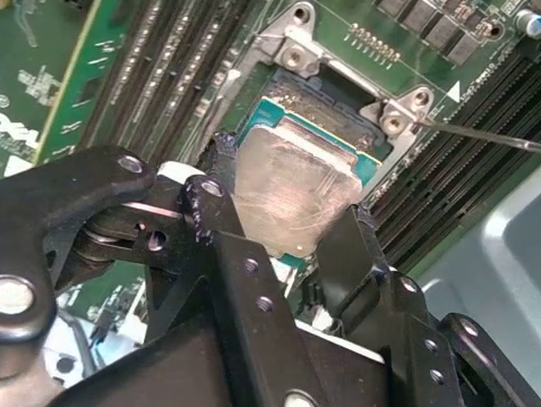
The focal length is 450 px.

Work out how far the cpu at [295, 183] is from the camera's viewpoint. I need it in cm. 14.4 cm
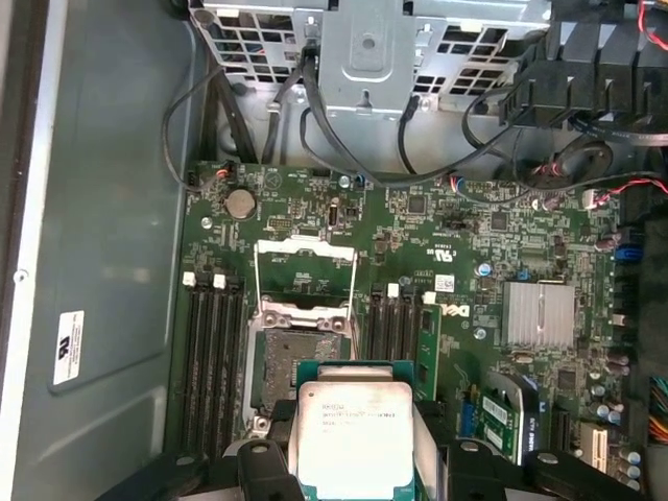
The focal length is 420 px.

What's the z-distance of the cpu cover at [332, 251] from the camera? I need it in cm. 28.6 cm
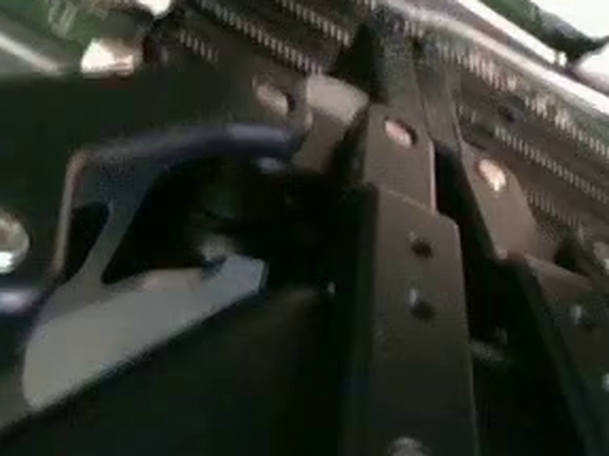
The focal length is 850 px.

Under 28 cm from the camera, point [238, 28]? Yes
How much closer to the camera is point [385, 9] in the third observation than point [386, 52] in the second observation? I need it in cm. 4.6 cm
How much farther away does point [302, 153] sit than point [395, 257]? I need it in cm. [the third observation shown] 2.5 cm
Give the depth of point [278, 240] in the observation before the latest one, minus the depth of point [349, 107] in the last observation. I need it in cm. 16.3 cm
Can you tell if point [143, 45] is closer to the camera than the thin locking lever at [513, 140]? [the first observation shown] No
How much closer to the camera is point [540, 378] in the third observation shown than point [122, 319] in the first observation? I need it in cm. 15.1 cm
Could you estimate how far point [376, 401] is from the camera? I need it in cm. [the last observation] 7.0 cm
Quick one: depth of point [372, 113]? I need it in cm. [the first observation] 17.6 cm
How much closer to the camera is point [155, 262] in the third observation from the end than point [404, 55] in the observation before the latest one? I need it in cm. 10.7 cm
